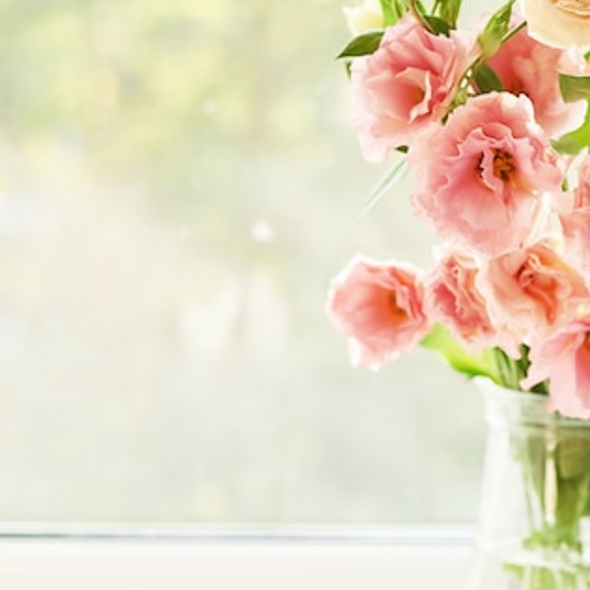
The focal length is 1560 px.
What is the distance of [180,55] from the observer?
1286mm

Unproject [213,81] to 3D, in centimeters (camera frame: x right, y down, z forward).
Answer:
(-7, -18, 129)

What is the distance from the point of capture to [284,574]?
1.25 metres

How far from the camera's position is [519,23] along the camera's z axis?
853 mm

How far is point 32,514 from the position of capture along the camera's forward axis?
1.33m

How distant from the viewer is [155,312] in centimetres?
131

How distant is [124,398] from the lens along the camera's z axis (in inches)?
52.1

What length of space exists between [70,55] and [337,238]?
265mm

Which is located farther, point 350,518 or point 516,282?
point 350,518

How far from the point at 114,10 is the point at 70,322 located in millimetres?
261

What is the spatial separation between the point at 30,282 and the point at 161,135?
0.17m

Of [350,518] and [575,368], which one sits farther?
[350,518]

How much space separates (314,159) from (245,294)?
13cm

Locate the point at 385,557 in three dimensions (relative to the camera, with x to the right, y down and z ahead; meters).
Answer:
(0.07, 0.21, 1.25)

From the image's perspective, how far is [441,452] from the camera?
1.31 meters

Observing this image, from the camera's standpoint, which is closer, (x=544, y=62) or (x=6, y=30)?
(x=544, y=62)

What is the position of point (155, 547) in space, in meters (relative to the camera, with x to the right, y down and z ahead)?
(-0.11, 0.20, 1.26)

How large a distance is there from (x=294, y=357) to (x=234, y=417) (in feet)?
0.23

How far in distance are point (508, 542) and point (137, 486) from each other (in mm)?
453

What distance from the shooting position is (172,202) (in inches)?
51.1

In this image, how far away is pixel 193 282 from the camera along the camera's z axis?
131 centimetres
